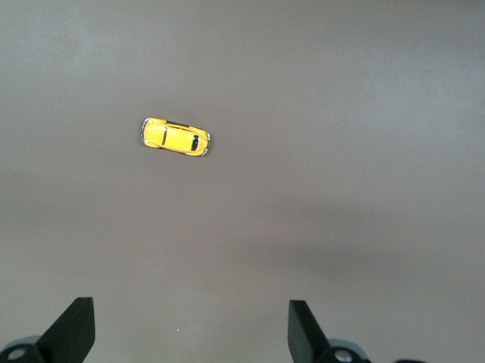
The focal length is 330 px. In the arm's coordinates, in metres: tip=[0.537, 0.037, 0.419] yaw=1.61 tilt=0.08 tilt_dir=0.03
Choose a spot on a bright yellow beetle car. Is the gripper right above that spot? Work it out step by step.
Bright yellow beetle car: pixel (190, 140)
Spot straight below the gripper: (207, 172)
Offset right in the image ≈ -0.026 m
Offset up in the image ≈ 0.058 m
Image right, in the arm's axes = (cos(yaw), sin(yaw)) = (cos(1.61), sin(1.61)) = (-0.039, 0.999)
Image up, in the arm's axes = (-sin(yaw), cos(yaw)) = (-0.999, -0.039)
Move = offset right × image right + offset up × image up = -0.026 × (-0.039, 0.999) + 0.058 × (-0.999, -0.039) = (-0.057, -0.028) m
New position = tip + move = (0.537, 0.037) + (-0.057, -0.028) = (0.480, 0.009) m
Distance to move = √((-0.057)² + (-0.028)²) = 0.064 m
Lined up (within 0.02 m)? 0.064 ≥ 0.02, so no
